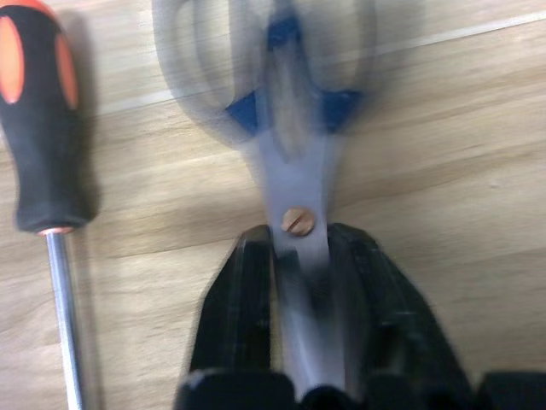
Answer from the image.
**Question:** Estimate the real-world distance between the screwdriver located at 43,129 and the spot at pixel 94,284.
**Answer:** I get 57 millimetres.

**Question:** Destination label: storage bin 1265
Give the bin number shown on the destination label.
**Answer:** 1265

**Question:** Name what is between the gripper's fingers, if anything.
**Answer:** a pair of scissors

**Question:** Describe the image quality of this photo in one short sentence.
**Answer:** The photo is brightly lit, with noticeable motion blur in the middle.

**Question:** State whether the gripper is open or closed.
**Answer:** partly open

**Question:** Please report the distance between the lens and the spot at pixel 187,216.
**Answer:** I'd say 122 millimetres.

